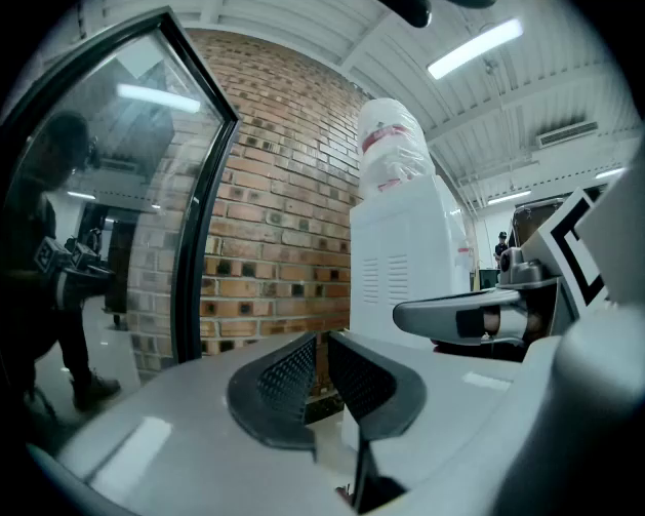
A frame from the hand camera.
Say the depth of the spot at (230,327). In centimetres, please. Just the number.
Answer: 39.6
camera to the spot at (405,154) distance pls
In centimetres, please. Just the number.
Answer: 36.4
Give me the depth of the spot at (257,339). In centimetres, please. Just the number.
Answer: 43.4
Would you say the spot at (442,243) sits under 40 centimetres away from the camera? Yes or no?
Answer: Yes
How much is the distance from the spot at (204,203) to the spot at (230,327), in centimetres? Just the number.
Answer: 34.8
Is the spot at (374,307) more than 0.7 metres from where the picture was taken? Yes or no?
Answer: No
